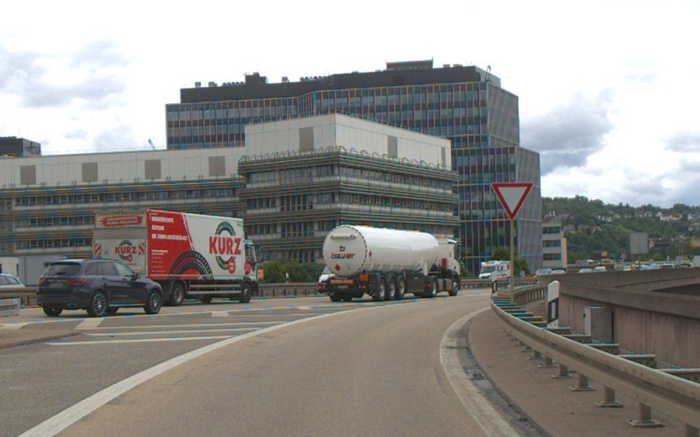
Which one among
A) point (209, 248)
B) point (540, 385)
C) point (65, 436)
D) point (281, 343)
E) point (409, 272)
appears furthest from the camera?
point (409, 272)

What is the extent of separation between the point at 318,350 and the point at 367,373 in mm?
4014

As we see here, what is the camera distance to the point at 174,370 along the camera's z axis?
1520 centimetres

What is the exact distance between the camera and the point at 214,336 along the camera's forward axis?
22192mm

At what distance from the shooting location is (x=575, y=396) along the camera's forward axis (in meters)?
12.1

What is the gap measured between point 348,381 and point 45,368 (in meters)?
4.41

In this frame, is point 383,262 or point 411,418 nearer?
point 411,418

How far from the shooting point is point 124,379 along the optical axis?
1401 cm

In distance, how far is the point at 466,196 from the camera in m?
22.0

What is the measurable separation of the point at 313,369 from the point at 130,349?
468 centimetres

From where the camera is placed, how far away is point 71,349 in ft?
61.2

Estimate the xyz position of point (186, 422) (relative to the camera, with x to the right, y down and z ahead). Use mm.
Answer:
(-1599, 1902, 10292)

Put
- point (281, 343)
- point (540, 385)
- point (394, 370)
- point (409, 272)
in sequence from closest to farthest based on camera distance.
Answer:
point (540, 385) → point (394, 370) → point (281, 343) → point (409, 272)

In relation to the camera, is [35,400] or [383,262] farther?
[383,262]

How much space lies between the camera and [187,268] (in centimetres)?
4211

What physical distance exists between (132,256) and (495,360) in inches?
946

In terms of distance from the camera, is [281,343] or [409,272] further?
[409,272]

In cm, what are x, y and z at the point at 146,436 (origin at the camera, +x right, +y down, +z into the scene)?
(-183, 187, 947)

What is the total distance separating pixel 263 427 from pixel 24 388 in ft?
13.5

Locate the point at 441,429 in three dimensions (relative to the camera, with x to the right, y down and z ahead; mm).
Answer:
(871, 1927, 10265)

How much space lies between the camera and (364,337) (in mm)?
22674

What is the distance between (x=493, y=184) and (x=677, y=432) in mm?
12540

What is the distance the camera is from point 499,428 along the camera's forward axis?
10.5 meters
